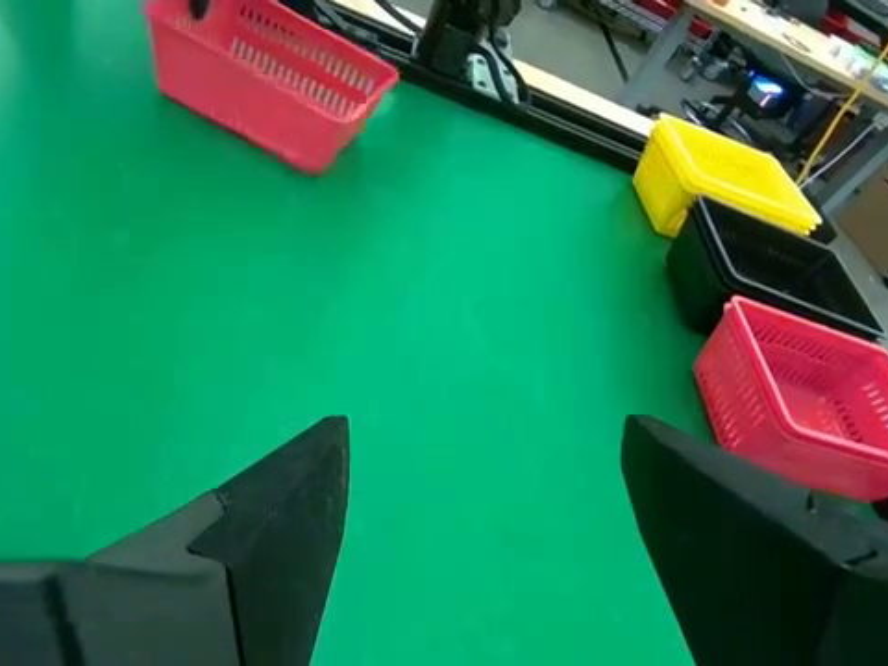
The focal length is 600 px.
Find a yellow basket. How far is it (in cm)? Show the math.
Pixel: (698, 172)
Edges: (640, 163), (808, 232)
Size in the image = sqrt((808 - 640)**2 + (232 - 163)**2) = 182 px
Actual size ~ 16.2 cm
Distance = focal length * actual size / size in the image = 600 * 16.2 / 182 = 53.4 cm
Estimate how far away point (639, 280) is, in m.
0.495
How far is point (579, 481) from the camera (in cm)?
33.0
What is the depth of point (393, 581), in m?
0.254
